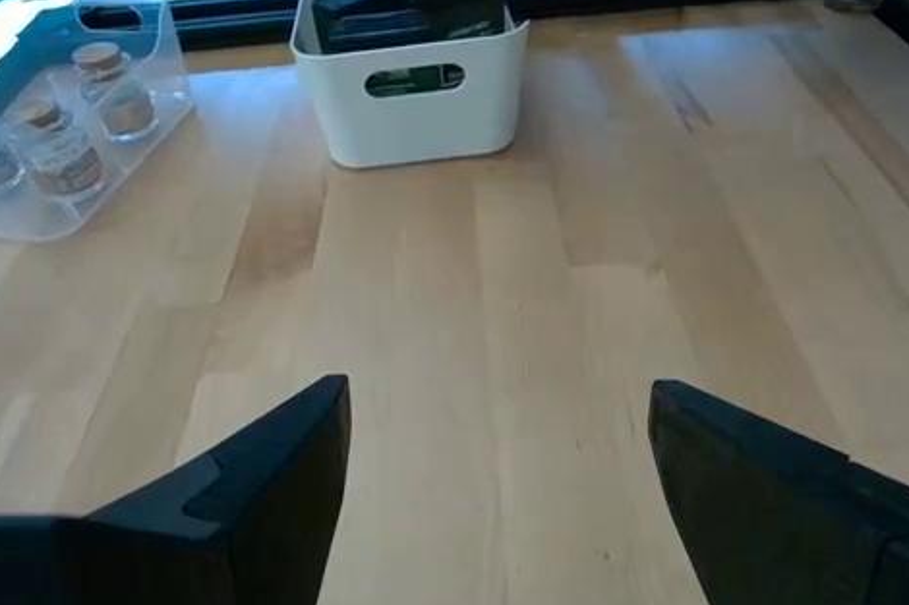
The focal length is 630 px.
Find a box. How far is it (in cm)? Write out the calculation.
Location: (445, 124)
Endpoints: (294, 56), (523, 56)
Apparent size = 523 - 294 = 229 px
True size ≈ 12.9 cm
Depth = focal length × true size / apparent size = 630 × 12.9 / 229 = 35.5 cm
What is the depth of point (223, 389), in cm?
29.7
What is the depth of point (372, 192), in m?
0.391
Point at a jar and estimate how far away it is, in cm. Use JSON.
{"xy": [115, 89], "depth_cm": 40.8}
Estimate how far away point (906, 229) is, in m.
0.325
